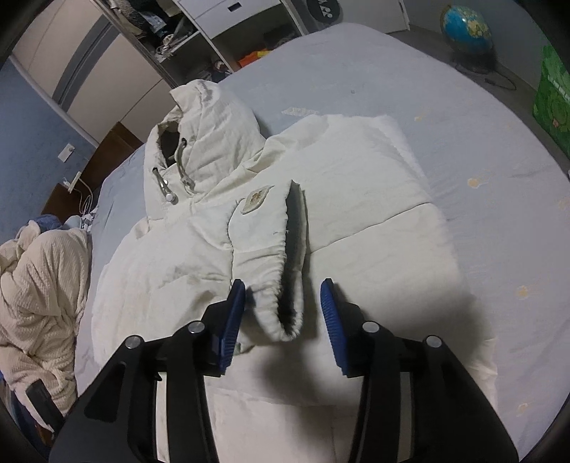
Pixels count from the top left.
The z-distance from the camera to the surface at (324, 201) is 6 inches.
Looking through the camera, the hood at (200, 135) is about 10 inches away.
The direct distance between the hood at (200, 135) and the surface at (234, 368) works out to 11 inches.
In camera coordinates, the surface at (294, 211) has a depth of 6 inches.
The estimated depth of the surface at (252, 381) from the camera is 6 inches.
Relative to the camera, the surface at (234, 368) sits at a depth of 6 inches.
